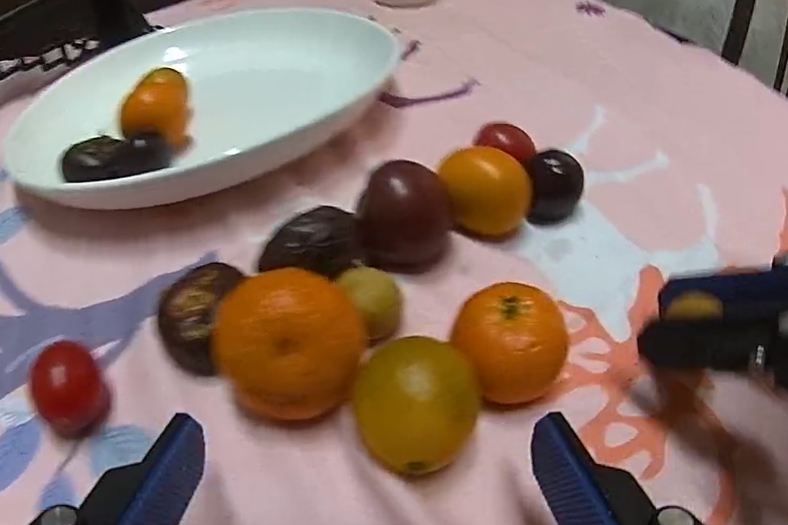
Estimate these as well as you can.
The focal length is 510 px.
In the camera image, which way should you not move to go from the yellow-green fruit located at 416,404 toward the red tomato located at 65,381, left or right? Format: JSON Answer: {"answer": "right"}
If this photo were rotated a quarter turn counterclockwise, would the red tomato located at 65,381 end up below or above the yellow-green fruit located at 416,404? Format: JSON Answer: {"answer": "below"}
